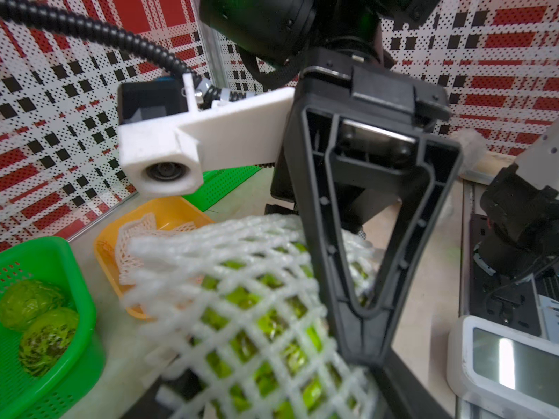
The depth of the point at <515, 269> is 30.8cm.
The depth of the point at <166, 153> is 9.9cm.
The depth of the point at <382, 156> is 8.7cm.
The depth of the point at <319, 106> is 7.8cm.
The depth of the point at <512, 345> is 24.2cm.
